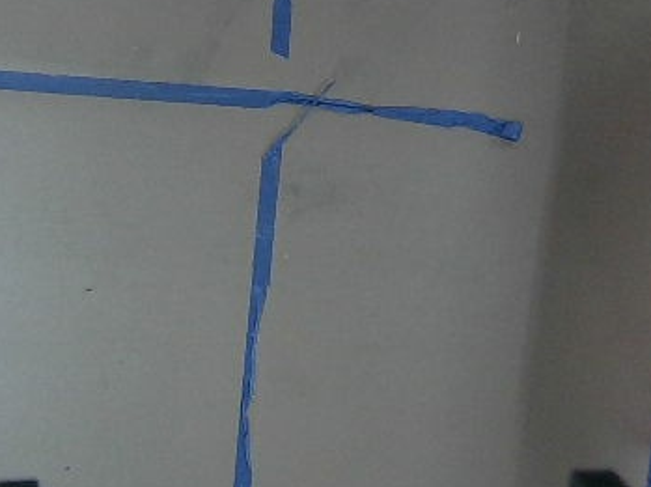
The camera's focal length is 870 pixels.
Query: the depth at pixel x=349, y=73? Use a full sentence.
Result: As far as I can tell, pixel x=349, y=73 is 0.461 m from the camera.
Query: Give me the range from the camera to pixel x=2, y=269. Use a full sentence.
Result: From the viewpoint of this photo, pixel x=2, y=269 is 0.447 m away.
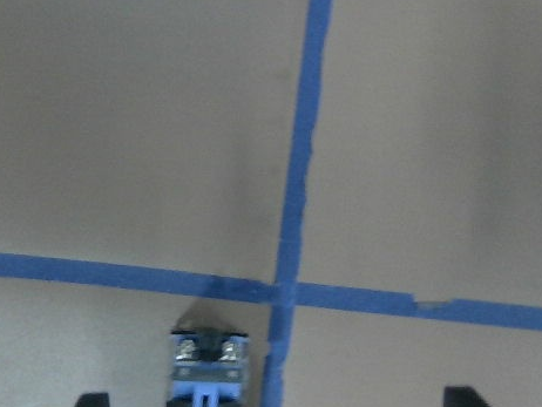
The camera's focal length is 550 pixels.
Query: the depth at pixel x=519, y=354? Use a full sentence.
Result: As far as I can tell, pixel x=519, y=354 is 0.235 m from the camera.
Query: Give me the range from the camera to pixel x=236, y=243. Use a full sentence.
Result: From the viewpoint of this photo, pixel x=236, y=243 is 0.231 m away.
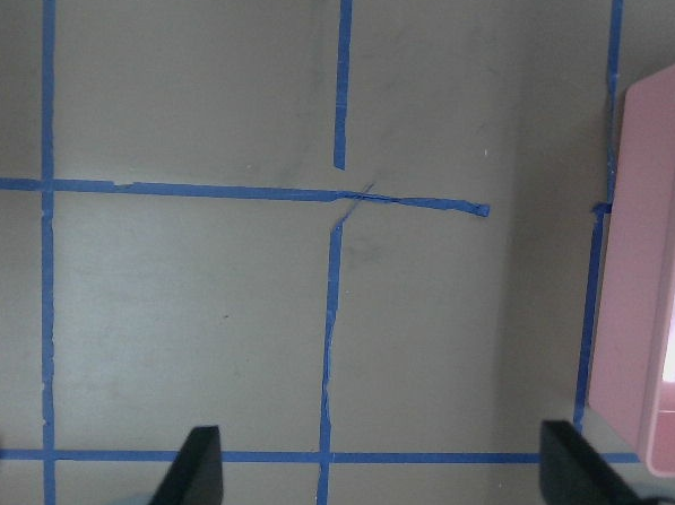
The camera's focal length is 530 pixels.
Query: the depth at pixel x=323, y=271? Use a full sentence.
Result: As far as I can tell, pixel x=323, y=271 is 0.459 m from the camera.
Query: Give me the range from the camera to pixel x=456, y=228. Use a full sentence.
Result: From the viewpoint of this photo, pixel x=456, y=228 is 0.463 m away.
